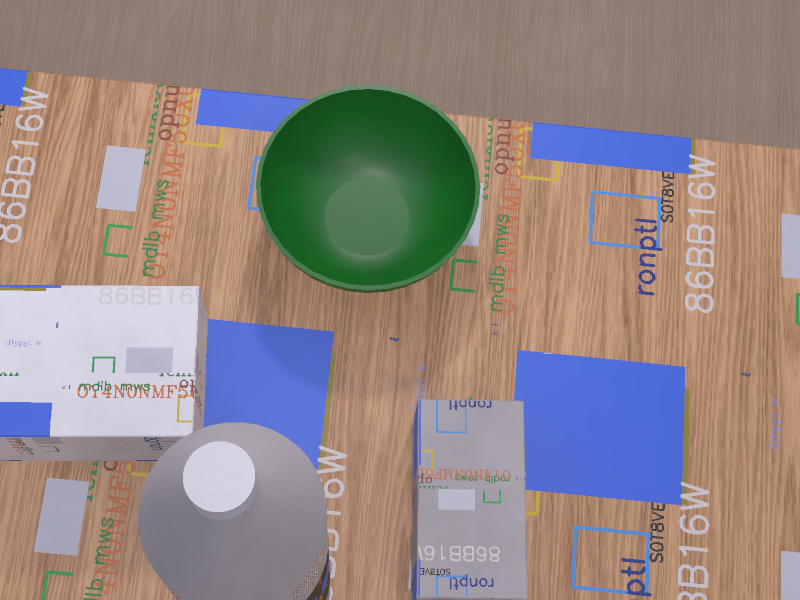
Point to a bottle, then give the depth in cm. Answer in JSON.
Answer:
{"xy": [236, 517], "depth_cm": 60.1}

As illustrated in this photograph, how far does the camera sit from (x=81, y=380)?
2.810 feet

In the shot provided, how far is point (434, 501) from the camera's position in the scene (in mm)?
826

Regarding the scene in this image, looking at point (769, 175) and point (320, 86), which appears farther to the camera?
point (320, 86)

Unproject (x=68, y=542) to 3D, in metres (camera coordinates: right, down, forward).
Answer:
(-0.207, 0.151, 0.886)

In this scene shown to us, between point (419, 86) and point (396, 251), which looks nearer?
point (396, 251)

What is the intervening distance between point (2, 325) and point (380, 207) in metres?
0.26

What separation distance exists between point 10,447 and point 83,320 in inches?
3.53

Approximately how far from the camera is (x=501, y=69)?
5.901ft

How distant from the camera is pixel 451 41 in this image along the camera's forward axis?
180.9 centimetres

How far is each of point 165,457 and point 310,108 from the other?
343 mm

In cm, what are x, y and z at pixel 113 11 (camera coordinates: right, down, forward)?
(-36.5, -36.7, 180.5)

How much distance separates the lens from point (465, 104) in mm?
1780

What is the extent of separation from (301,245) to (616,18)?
1008 millimetres

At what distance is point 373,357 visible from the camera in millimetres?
935

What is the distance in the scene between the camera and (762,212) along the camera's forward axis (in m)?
0.98

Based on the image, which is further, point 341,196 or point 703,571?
point 341,196

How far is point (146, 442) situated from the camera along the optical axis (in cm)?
85.9
